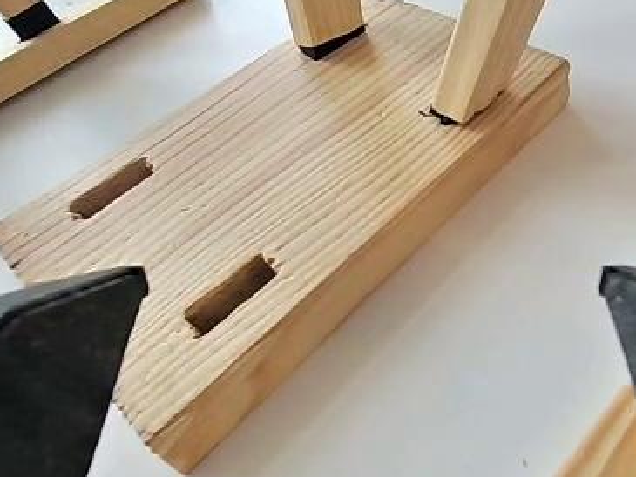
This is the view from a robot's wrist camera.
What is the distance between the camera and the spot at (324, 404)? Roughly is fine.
18 centimeters
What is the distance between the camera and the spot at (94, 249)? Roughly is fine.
22 centimeters
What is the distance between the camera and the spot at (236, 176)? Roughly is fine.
23 centimeters
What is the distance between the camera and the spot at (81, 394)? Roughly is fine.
8 centimeters
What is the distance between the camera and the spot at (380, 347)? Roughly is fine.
19 centimeters
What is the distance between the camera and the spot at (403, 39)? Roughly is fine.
26 centimeters
